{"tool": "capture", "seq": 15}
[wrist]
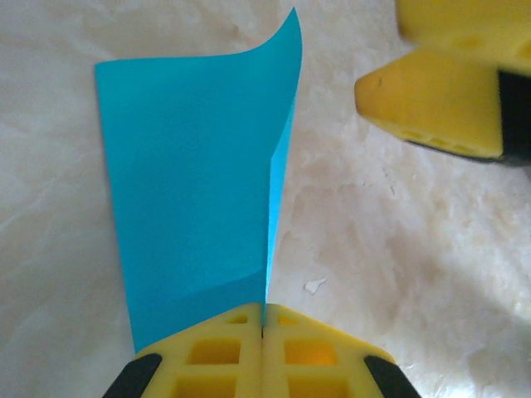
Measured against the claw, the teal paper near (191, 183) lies left.
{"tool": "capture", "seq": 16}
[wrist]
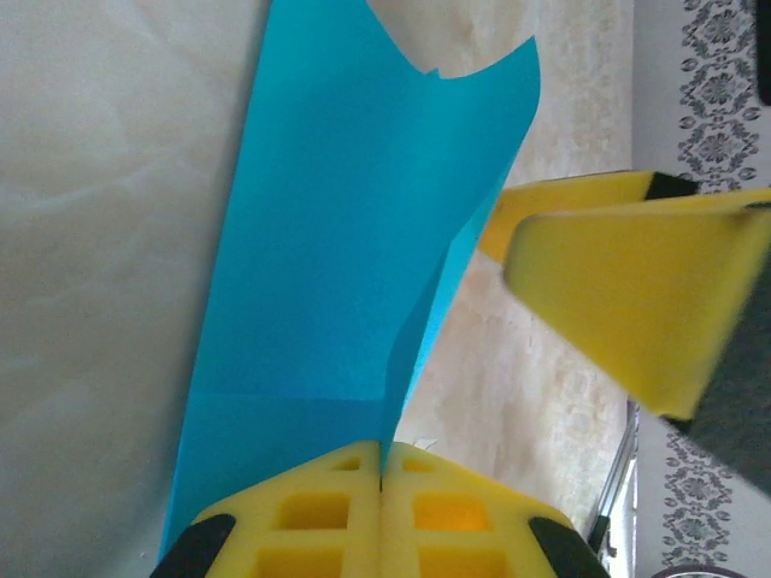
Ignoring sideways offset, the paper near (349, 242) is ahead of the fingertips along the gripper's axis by 5.0 cm.
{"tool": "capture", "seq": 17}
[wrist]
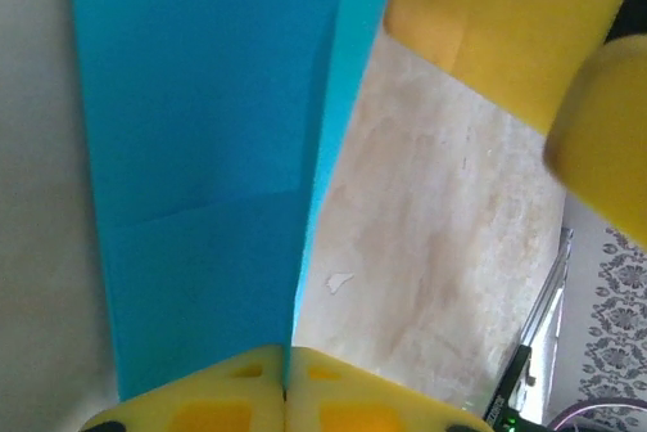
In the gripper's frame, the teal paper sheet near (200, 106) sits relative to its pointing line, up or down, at 4.6 cm up.
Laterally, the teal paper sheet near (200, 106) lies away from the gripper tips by 1.5 cm to the left.
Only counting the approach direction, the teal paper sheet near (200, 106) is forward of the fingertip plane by 1.4 cm.
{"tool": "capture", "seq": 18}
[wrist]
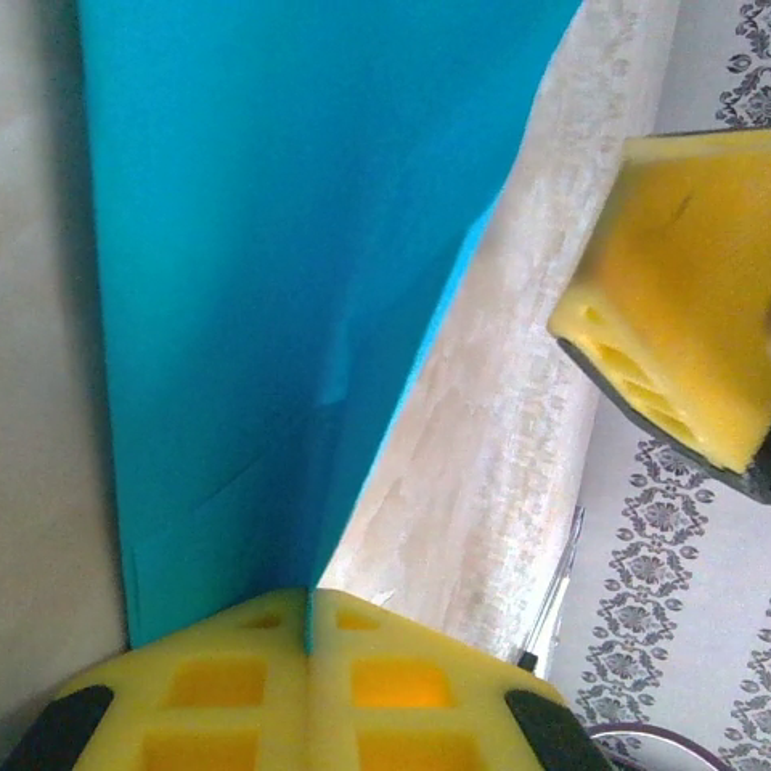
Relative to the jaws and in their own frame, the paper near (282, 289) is 0.3 cm to the left, 5.0 cm up and 0.3 cm forward.
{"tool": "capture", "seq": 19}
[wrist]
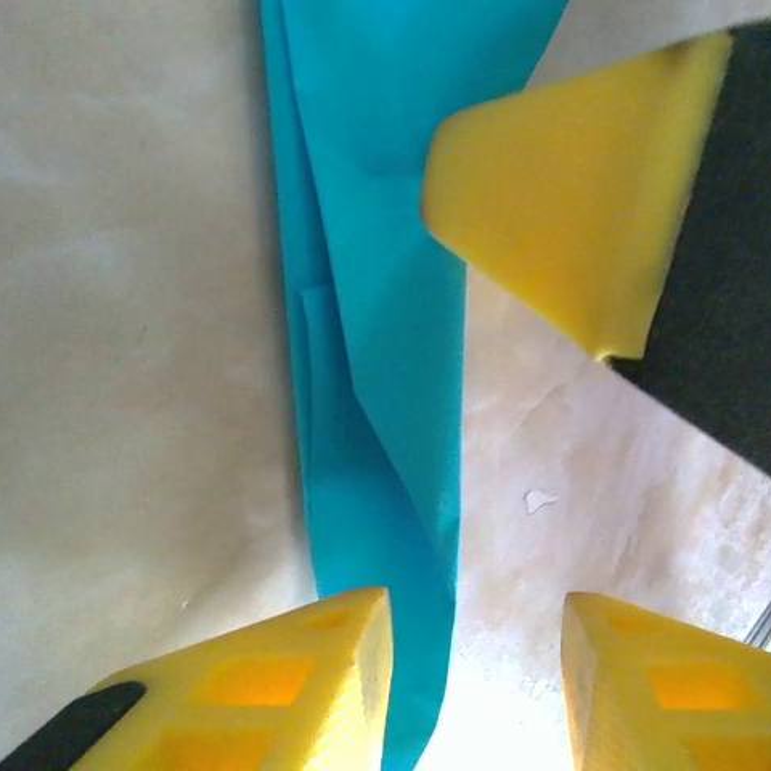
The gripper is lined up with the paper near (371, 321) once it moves 1.7 cm to the left and 3.9 cm up.
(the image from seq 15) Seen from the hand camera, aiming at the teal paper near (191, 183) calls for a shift up.
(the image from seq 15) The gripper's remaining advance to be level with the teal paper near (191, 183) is 6.1 cm.
